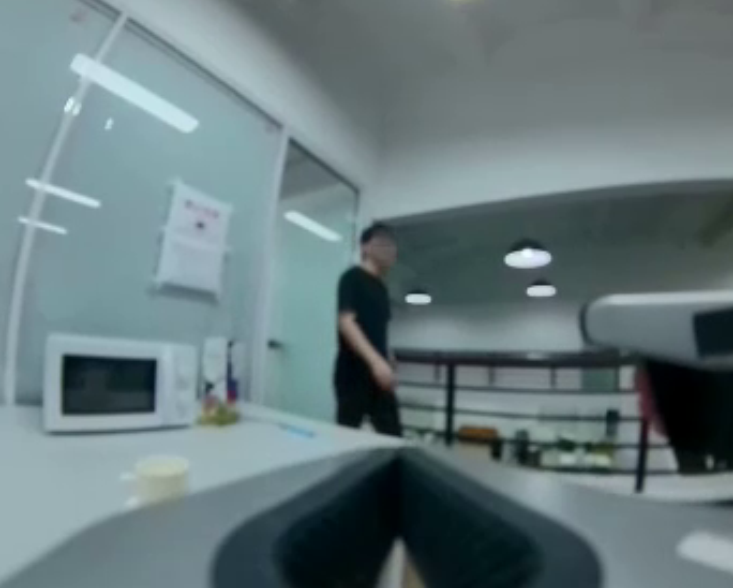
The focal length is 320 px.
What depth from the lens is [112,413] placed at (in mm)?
743

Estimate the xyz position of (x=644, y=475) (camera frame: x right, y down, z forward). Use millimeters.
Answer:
(1655, 1116, 1409)

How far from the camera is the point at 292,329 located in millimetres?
2598

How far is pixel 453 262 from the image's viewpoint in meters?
6.86

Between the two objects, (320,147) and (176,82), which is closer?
(176,82)

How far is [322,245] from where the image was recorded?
2.42m

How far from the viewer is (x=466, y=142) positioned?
236.2 centimetres

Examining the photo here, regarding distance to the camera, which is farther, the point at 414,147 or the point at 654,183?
the point at 414,147

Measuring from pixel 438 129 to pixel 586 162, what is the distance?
124.2 cm

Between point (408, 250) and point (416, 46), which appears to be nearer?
point (416, 46)

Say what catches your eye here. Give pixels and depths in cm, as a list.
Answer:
- cup (157, 477): 38.7 cm

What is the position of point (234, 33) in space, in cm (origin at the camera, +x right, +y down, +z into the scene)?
(-78.8, -150.0, 151.5)

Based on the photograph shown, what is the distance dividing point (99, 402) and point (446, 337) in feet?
21.06

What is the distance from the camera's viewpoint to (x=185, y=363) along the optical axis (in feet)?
2.99

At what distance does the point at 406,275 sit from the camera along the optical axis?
6.88 metres

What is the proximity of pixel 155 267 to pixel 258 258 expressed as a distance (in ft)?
1.86

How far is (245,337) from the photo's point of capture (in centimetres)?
163.0

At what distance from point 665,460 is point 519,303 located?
3.96m
